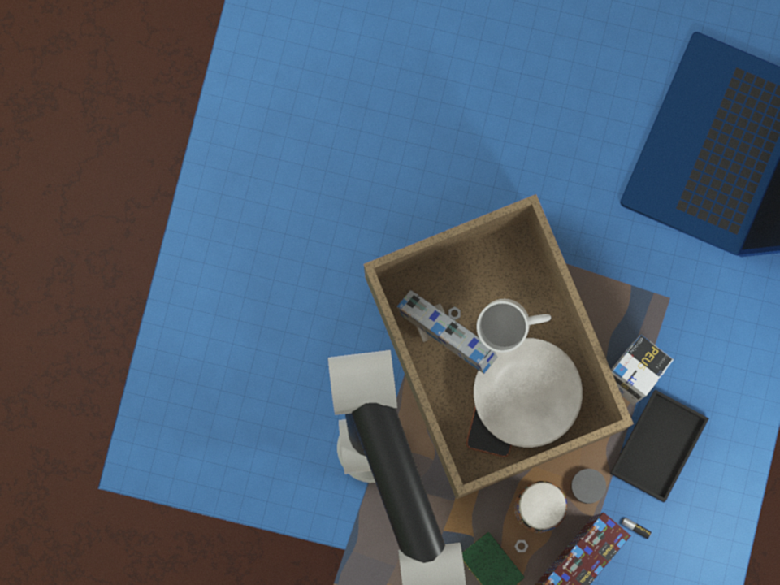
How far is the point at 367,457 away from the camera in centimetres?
350.7

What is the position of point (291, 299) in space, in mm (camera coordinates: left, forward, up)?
(165, 3927, -12)

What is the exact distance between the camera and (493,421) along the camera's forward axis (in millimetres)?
3868

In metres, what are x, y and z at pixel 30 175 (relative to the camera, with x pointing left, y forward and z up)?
(0.738, 4.818, 0.239)

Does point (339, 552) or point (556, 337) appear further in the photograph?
point (339, 552)

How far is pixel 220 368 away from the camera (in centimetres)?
391.3

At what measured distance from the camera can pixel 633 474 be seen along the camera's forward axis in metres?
3.88

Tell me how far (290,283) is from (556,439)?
0.52 meters

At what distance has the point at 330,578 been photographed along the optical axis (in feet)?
15.47

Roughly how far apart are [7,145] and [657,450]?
1.65 metres

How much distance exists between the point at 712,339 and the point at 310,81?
803mm

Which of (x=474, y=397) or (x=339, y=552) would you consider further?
(x=339, y=552)

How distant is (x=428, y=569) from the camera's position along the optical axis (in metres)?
3.49

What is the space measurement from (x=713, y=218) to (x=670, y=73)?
0.26m

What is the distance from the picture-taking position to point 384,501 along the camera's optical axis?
11.507 ft

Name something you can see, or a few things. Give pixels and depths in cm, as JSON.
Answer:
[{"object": "mug", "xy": [505, 325], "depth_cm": 381.3}, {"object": "sponge", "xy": [491, 563], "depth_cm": 383.8}]

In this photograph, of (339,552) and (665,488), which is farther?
(339,552)

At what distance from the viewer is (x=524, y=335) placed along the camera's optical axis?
371.7cm
